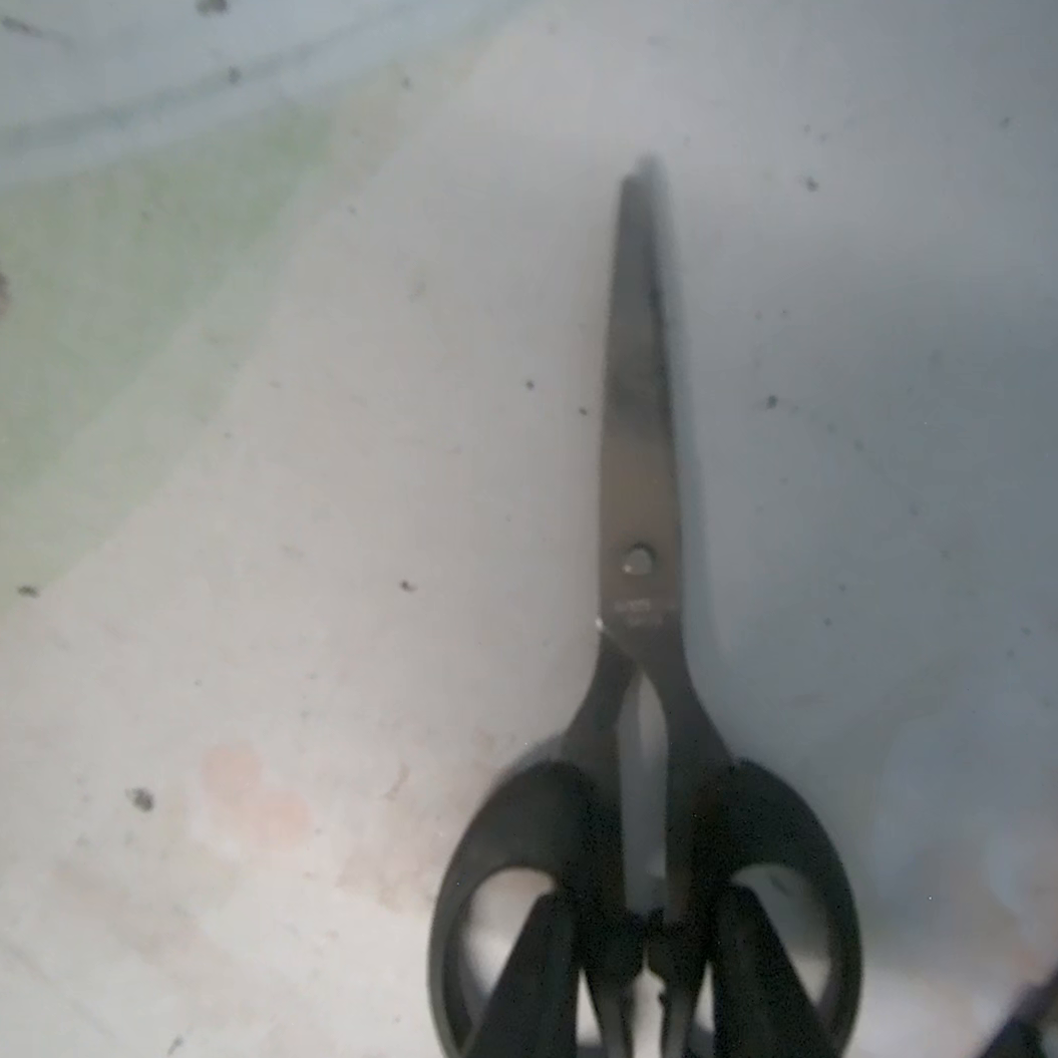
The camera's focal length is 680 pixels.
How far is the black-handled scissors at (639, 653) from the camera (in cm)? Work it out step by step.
Physical size ≈ 9.7 cm
Edge pixels: (630, 177), (645, 964)
Size in pixels = √((645 - 630)² + (964 - 177)²) = 787 px
Distance from the camera = focal length · physical size / size in pixels = 680 · 9.7 / 787 = 8.4 cm
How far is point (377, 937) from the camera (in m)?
0.099
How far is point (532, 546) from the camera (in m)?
0.089
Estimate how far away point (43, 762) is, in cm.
9.5
